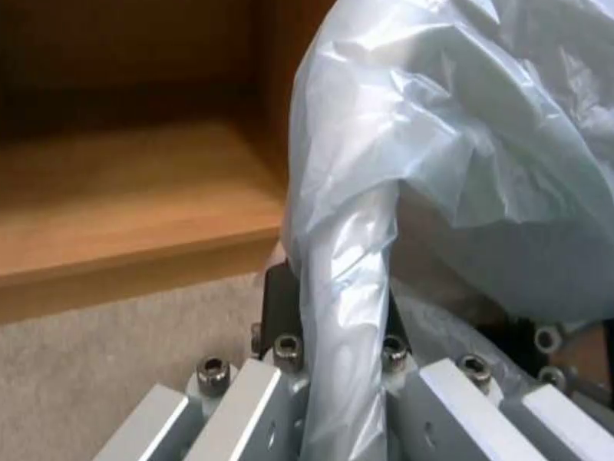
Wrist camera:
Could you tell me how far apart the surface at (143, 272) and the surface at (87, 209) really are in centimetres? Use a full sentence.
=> The straight-line distance between the surface at (143, 272) and the surface at (87, 209) is 8.4 centimeters.
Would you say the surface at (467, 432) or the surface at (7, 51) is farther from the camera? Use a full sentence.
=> Given the surface at (467, 432) and the surface at (7, 51), the farther one from the lens is the surface at (7, 51).
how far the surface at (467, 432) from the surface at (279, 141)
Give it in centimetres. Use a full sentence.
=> Going straight from the surface at (467, 432) to the surface at (279, 141) covers 48.8 centimeters.
